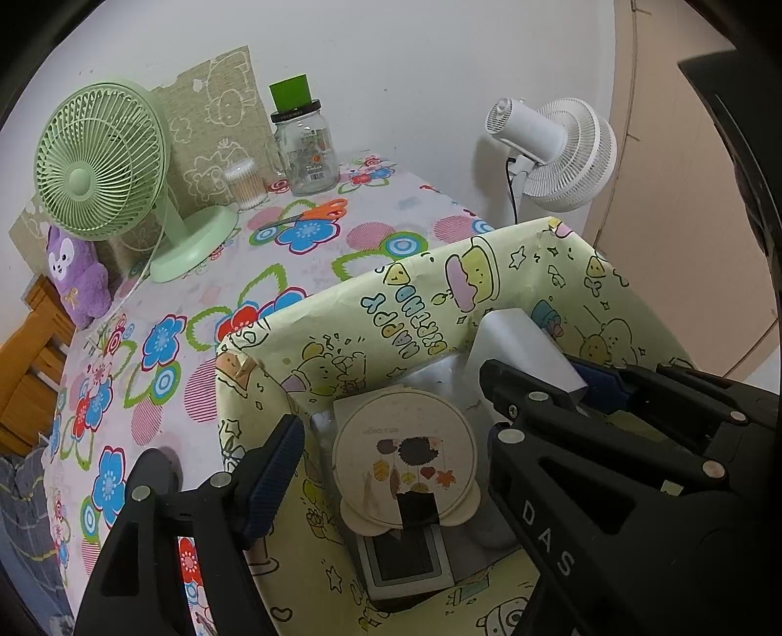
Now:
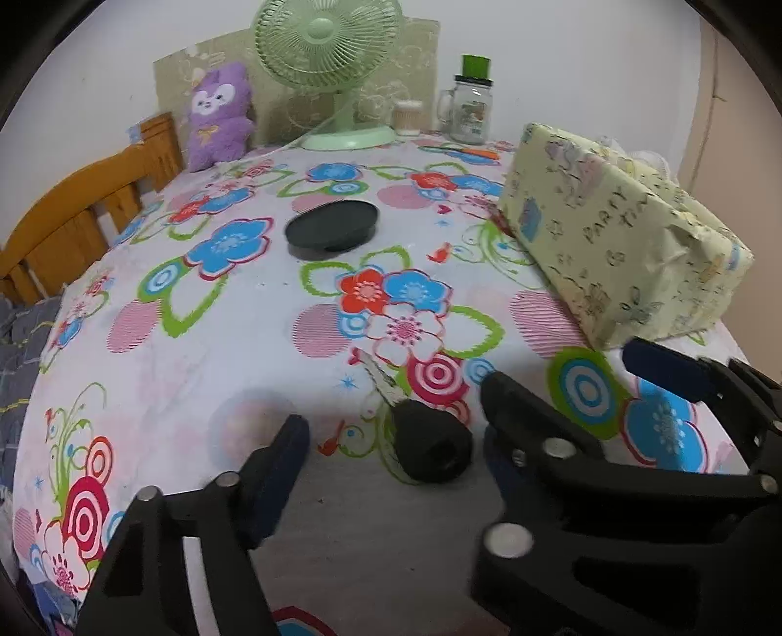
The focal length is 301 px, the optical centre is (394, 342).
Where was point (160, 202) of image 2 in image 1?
[64, 390]
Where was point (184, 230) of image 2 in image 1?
[84, 454]
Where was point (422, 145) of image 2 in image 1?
[257, 227]
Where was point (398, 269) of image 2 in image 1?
hidden
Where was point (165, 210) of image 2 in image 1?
[69, 407]
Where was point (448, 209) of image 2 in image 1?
hidden
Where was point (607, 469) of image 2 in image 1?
on the gripper
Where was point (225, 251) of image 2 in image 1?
[110, 496]
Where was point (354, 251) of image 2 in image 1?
hidden
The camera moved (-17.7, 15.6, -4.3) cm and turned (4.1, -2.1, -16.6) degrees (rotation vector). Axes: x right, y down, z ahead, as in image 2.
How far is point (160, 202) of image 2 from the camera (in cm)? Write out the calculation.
Match in image 1: (64, 390)
Lens distortion: too large to triangulate
Estimated depth ≈ 32.2 cm
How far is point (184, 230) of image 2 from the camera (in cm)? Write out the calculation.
Match in image 1: (84, 454)
Lens distortion: too large to triangulate
Estimated depth ≈ 24.5 cm
